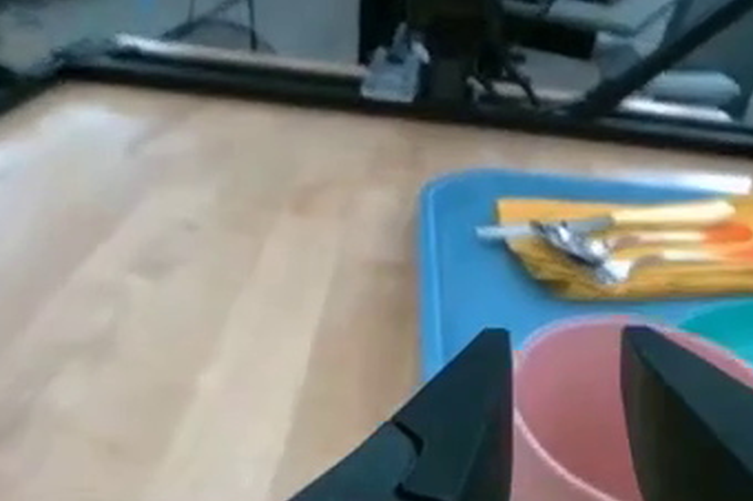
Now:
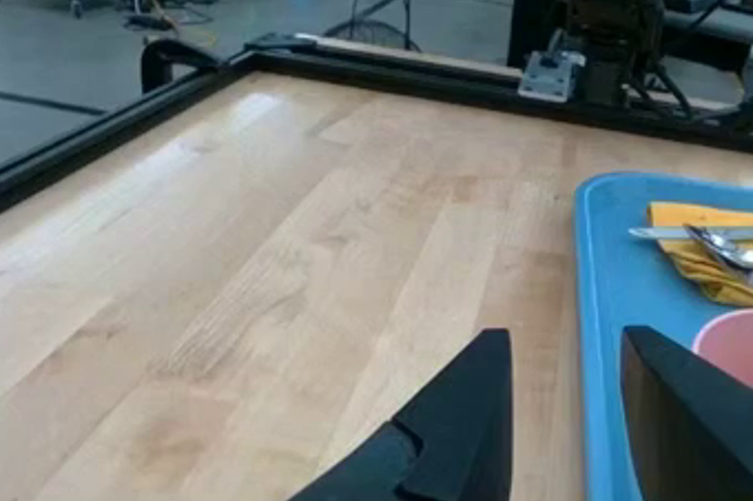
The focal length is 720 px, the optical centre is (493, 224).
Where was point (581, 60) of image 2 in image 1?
[425, 56]
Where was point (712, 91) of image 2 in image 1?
[560, 81]
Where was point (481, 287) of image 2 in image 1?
[319, 305]
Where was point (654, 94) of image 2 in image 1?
[501, 87]
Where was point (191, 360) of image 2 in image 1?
out of view
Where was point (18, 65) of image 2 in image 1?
out of view
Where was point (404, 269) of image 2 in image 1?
[234, 293]
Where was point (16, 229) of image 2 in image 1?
out of view
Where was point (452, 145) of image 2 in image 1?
[292, 151]
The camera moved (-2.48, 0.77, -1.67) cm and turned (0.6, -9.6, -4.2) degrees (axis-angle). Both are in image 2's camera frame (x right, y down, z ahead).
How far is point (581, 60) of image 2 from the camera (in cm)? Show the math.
Same point in image 1: (425, 56)
Lens distortion: small
Corrected for the turn = (425, 56) rotated by (-0.6, 9.6, 4.2) degrees = (558, 64)
Parallax in x = 558 - 581 = -23 px
Pixels from centre = 558 - 493 = 65 px
Depth = (focal length × move right - pixels from centre × move ahead) / parallax = (720 × (-2.48) - 65 × (-1.67)) / (-23) = (-1785.6 - (-108.55)) / (-23) = -1677.05 / (-23) = 72.9 cm
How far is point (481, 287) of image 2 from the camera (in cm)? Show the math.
Same point in image 1: (319, 305)
Lens distortion: small
Corrected for the turn = (319, 305) rotated by (-0.6, 9.6, 4.2) degrees = (437, 302)
Parallax in x = 437 - 481 = -44 px
Pixels from centre = 437 - 493 = -56 px
Depth = (focal length × move right - pixels from centre × move ahead) / parallax = (720 × (-2.48) - (-56) × (-1.67)) / (-44) = (-1785.6 - 93.52) / (-44) = -1879.12 / (-44) = 42.7 cm
